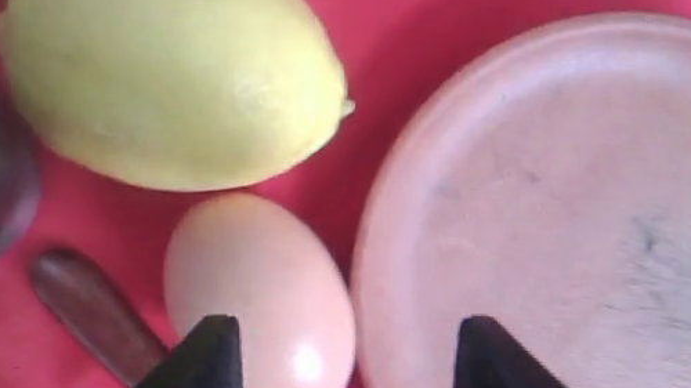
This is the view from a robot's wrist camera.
Operator: In the direction the gripper is pointing, how far off is the egg?
Robot: around 2.7cm
Operator: For the next grasp on the egg, shift left or shift right?
Robot: left
